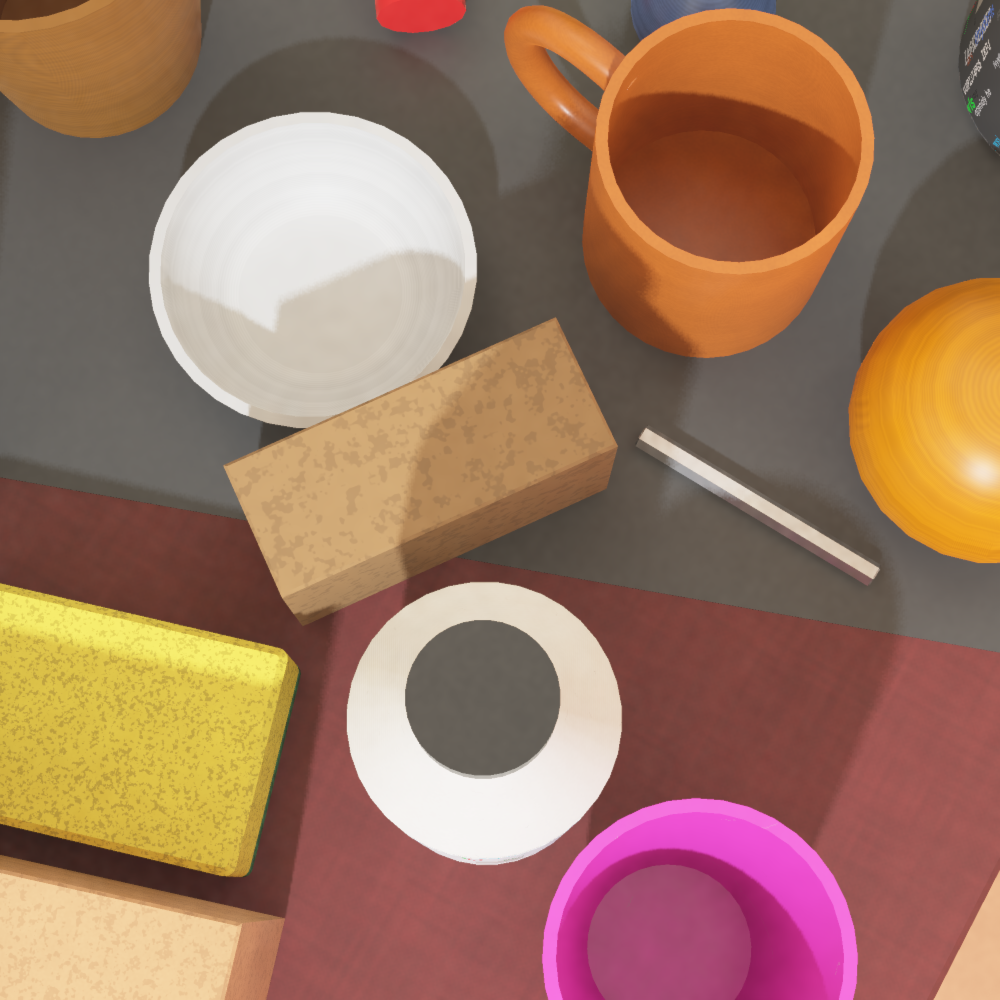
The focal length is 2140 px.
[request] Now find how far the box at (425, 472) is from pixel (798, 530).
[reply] A straight line from pixel (798, 530) to the box at (425, 472) would be 11.2 cm long.
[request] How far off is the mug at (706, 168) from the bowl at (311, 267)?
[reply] The mug at (706, 168) lies at a distance from the bowl at (311, 267) of about 11.3 cm.
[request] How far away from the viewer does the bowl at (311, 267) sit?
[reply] The estimated depth of the bowl at (311, 267) from the camera is 59.2 cm.
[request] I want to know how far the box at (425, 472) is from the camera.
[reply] The depth of the box at (425, 472) is 52.7 cm.
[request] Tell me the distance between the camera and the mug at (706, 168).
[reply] The camera is separated from the mug at (706, 168) by 59.7 cm.
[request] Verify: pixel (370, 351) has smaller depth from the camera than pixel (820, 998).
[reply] no
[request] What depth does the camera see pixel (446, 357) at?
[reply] From the lens, pixel (446, 357) is about 56.2 cm away.
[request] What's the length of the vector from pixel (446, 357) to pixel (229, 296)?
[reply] In the real scene, pixel (446, 357) and pixel (229, 296) are separated by 6.9 cm, point to point.
